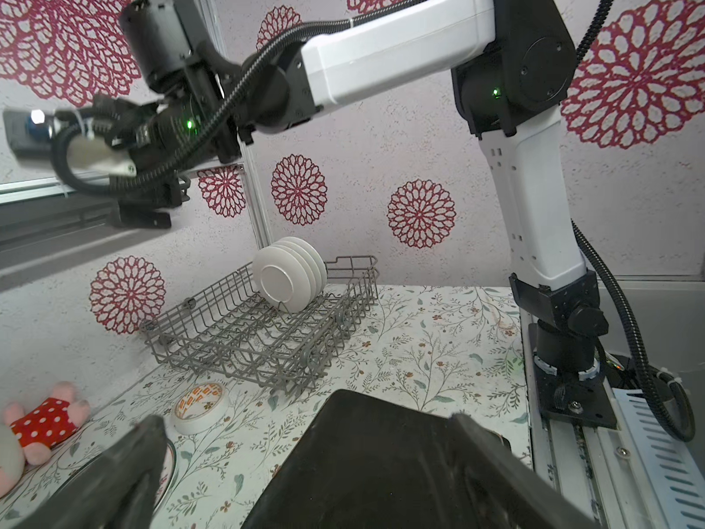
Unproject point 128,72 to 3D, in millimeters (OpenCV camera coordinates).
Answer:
(-525, -423, 622)

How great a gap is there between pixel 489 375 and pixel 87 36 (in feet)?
3.226

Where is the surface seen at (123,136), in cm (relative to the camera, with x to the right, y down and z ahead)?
(-23.0, -12.1, 26.6)

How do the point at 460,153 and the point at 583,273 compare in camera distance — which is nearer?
the point at 583,273

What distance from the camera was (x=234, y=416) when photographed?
18.76 inches

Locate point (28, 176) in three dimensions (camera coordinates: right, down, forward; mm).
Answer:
(-599, -153, 464)

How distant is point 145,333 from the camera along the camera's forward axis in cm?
65.3

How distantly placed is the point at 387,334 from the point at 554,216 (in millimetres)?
364

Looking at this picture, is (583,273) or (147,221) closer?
(147,221)

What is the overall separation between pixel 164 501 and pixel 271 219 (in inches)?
30.65

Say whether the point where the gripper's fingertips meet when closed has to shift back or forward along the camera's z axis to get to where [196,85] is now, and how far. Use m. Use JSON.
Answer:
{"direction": "forward", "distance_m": 0.149}

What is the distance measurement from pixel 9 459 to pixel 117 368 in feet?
0.759

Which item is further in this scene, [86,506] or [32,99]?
[32,99]

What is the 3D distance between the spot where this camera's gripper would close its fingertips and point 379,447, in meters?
0.287

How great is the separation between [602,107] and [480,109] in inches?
15.78

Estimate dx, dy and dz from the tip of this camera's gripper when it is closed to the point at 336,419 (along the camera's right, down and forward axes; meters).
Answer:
(-0.008, 0.134, 0.286)

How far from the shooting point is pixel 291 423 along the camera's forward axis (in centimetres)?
45.2

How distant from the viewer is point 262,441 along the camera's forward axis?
426mm

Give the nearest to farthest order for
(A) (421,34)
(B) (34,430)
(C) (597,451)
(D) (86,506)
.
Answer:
1. (D) (86,506)
2. (A) (421,34)
3. (C) (597,451)
4. (B) (34,430)

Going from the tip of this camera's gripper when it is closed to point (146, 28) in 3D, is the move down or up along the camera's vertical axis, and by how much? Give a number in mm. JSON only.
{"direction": "up", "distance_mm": 233}

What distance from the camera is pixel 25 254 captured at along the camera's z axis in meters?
0.464

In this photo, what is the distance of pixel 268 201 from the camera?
97.7 cm

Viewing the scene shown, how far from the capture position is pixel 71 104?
52.3 cm

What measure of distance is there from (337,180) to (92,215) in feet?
1.925

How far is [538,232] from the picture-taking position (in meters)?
0.368

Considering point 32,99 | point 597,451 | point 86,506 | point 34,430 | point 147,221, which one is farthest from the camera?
point 32,99

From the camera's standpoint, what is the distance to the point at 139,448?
0.237 ft
